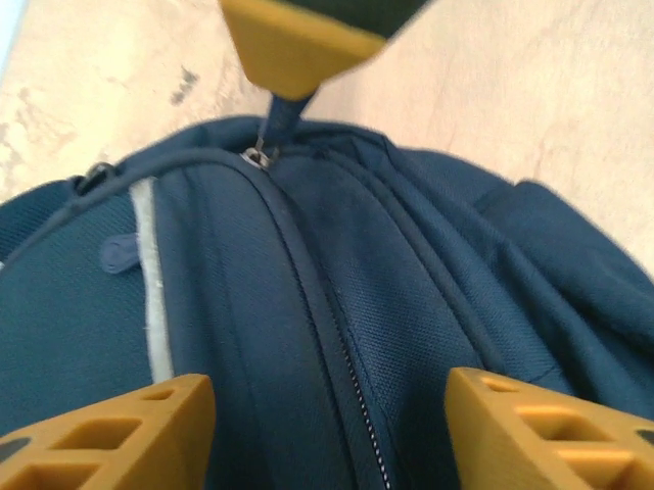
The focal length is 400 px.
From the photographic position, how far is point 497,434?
67 millimetres

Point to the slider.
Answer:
(257, 155)

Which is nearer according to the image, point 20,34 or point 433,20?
point 433,20

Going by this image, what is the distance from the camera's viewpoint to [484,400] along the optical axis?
7.4cm

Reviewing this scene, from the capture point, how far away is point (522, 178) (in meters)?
0.189

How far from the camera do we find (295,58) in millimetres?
90

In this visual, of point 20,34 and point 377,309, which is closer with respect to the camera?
point 377,309

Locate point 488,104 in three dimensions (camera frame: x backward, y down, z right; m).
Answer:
(-0.206, -0.072, 0.086)

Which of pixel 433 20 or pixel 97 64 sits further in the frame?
pixel 97 64

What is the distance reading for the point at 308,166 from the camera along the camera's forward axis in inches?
6.03

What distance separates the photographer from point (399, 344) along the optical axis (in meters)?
0.115

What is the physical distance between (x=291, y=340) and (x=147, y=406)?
0.148 ft

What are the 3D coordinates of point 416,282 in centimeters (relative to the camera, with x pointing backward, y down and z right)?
(-12.3, 1.2, 2.9)

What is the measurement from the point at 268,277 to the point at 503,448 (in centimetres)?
7.6

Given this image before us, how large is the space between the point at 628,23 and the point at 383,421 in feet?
0.712

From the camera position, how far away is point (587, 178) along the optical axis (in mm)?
178

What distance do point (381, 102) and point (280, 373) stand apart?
176 mm

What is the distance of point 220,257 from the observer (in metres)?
0.127
